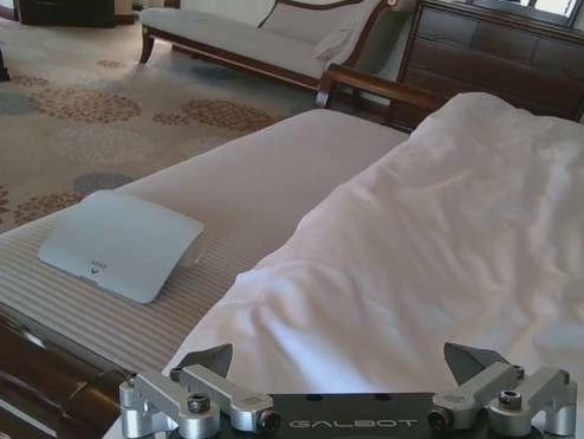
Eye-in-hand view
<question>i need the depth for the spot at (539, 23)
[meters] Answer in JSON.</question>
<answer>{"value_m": 2.62}</answer>
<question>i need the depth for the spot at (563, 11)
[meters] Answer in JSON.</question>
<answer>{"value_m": 2.88}</answer>
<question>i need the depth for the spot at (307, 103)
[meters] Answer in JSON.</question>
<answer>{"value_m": 3.37}</answer>
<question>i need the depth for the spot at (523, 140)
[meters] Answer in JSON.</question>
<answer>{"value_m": 1.15}</answer>
